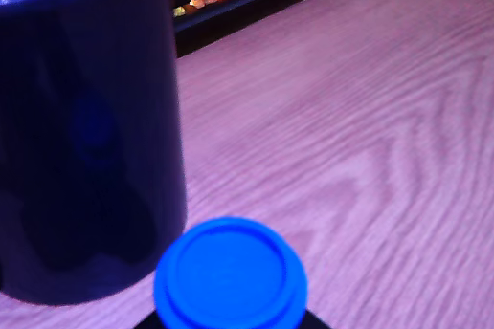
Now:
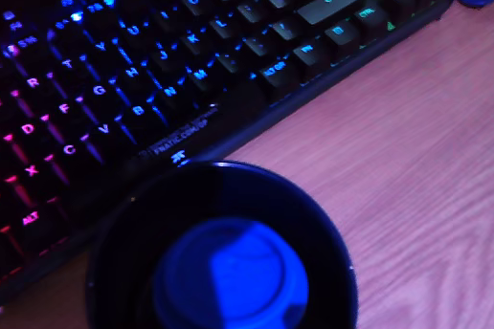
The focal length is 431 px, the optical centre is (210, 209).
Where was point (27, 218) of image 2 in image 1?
out of view
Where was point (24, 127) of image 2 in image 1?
out of view
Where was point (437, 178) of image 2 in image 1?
[363, 77]
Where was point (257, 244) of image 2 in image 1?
moved
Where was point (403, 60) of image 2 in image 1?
[311, 8]
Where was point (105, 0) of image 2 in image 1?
out of view
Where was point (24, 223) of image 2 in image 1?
out of view
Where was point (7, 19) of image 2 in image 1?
out of view
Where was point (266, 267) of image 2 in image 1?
moved
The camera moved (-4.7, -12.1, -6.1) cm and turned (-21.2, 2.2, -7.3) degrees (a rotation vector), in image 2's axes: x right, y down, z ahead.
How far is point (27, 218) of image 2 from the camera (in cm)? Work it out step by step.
Match in image 1: out of view, so can't triangulate
Depth ≈ 19.0 cm
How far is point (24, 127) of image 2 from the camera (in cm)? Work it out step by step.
Match in image 1: out of view, so can't triangulate
Depth ≈ 20.1 cm
